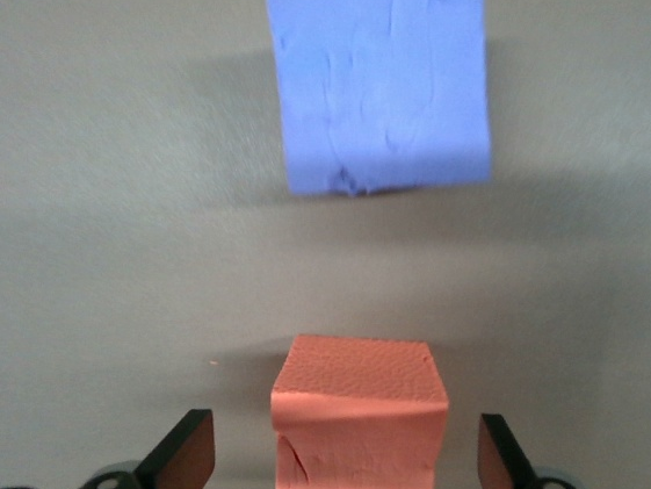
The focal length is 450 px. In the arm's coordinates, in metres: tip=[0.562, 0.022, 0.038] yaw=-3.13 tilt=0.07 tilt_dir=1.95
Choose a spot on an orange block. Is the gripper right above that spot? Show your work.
Orange block: at (360, 450)
Spot straight below the gripper: (346, 438)
Gap right in the image ≈ 0.005 m
Gap up in the image ≈ 0.004 m
Image right, in the arm's axes = (cos(yaw), sin(yaw)) = (cos(-3.13), sin(-3.13)) = (-1.000, -0.012)
Image up, in the arm's axes = (-sin(yaw), cos(yaw)) = (0.012, -1.000)
Move = gap right × image right + gap up × image up = 0.005 × (-1.000, -0.012) + 0.004 × (0.012, -1.000) = (-0.005, -0.004) m
Target = tip + move = (0.562, 0.022) + (-0.005, -0.004) = (0.557, 0.018) m
Length of the move = √((-0.005)² + (-0.004)²) = 0.006 m
Lined up (within 0.02 m)? 0.006 < 0.02, so yes
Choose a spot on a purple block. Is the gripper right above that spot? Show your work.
Purple block: at (377, 84)
Spot straight below the gripper: (346, 438)
Gap right in the image ≈ 0.013 m
Gap up in the image ≈ 0.119 m
Image right, in the arm's axes = (cos(yaw), sin(yaw)) = (cos(-3.13), sin(-3.13)) = (-1.000, -0.012)
Image up, in the arm's axes = (-sin(yaw), cos(yaw)) = (0.012, -1.000)
Move = gap right × image right + gap up × image up = 0.013 × (-1.000, -0.012) + 0.119 × (0.012, -1.000) = (-0.012, -0.119) m
Target = tip + move = (0.562, 0.022) + (-0.012, -0.119) = (0.550, -0.097) m
Length of the move = √((-0.012)² + (-0.119)²) = 0.120 m
Lined up (within 0.02 m)? 0.120 ≥ 0.02, so no
